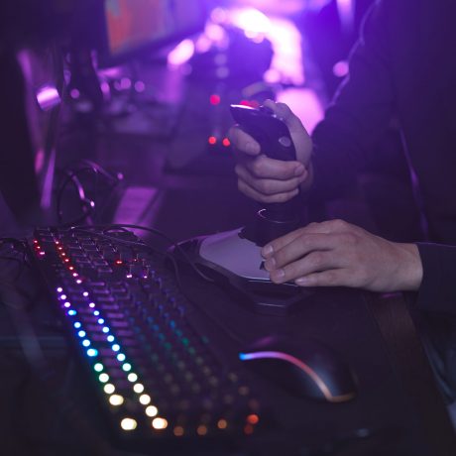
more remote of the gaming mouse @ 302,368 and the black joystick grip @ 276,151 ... black joystick grip
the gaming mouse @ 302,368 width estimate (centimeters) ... 6.1
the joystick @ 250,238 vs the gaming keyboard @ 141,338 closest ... gaming keyboard
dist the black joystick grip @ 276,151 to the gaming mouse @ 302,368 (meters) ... 0.345
